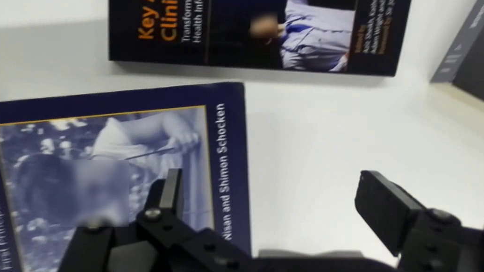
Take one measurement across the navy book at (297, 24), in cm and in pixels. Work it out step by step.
Real size ≈ 22.7 cm
Endpoints: (109, 24), (406, 24)
Apparent size = 406 − 109 = 297 px
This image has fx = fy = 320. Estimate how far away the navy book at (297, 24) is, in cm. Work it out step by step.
Depth = focal length × real size / apparent size = 320 × 22.7 / 297 = 24.5 cm
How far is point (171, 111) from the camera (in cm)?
21.2
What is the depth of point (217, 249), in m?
0.090
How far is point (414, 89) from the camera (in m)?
0.274
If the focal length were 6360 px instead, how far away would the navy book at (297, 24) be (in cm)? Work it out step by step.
Depth = focal length × real size / apparent size = 6360 × 22.7 / 297 = 486.1 cm
